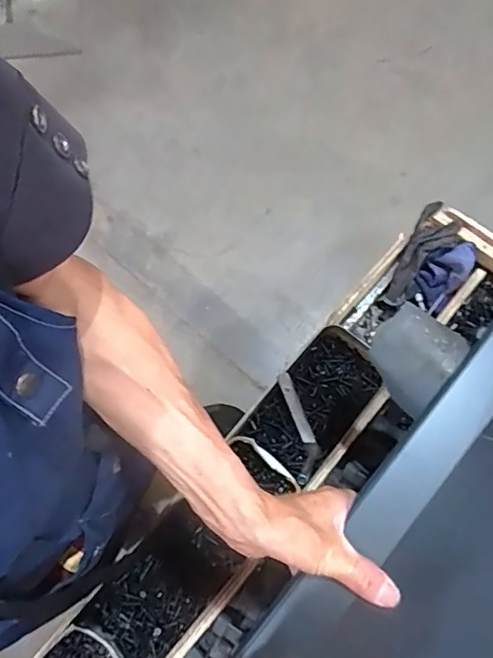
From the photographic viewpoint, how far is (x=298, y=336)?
4.584ft

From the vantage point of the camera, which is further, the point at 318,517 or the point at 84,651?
the point at 84,651

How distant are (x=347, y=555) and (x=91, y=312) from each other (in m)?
0.285

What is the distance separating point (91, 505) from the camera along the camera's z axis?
46.9cm

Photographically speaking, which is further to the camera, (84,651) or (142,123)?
(142,123)

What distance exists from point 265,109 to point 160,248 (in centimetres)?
67.1

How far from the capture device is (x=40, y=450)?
34.5cm

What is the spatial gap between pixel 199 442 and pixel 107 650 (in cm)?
44.6

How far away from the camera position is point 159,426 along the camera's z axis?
16.47 inches

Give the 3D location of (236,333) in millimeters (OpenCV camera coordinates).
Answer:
(-25, 10, 1437)

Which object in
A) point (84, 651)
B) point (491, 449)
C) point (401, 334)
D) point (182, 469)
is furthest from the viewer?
point (84, 651)

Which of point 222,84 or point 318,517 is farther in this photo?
point 222,84

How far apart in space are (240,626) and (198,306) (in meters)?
0.903

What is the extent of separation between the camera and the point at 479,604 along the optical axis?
477 millimetres

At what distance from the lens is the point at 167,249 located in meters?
1.503

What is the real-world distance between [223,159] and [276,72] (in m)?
0.383

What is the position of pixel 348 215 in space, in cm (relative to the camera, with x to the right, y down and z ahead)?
(34.6, -38.6, 172.2)

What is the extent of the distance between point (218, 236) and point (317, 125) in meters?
0.565

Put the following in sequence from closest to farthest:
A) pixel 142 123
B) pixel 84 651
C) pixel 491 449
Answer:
pixel 491 449, pixel 84 651, pixel 142 123

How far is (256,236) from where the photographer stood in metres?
1.811

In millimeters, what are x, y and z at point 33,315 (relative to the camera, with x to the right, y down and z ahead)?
(-124, -8, 309)

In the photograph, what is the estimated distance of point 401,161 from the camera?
5.769ft

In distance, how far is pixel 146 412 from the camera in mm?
417
